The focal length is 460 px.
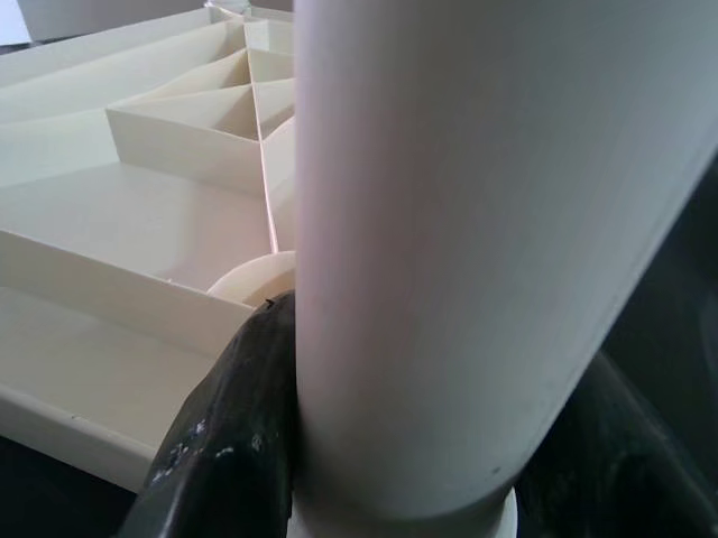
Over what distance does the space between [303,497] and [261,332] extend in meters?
0.027

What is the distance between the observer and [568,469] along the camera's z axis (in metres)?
0.060

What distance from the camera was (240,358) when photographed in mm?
64

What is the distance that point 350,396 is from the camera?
0.056 meters

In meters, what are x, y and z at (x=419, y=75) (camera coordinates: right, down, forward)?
(0.006, -0.019, 0.045)

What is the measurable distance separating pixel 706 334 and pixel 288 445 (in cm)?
25.3

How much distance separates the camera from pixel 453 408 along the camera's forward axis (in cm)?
5.3

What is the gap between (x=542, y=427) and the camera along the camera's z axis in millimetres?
60

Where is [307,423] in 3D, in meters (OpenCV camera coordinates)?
(-0.007, 0.023, 0.064)

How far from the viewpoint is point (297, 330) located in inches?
2.43

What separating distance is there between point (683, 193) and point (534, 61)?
0.090 ft

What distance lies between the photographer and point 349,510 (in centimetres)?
6.5

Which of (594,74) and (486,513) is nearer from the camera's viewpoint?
(594,74)

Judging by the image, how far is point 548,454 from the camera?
2.44 inches

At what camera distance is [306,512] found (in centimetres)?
7.0

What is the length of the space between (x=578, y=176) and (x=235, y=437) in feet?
0.164

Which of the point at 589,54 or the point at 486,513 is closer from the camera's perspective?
the point at 589,54

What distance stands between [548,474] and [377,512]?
2.4 centimetres

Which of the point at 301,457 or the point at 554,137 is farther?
the point at 301,457

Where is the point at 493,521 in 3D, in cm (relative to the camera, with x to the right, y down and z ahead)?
(2.0, 3.9, 6.7)
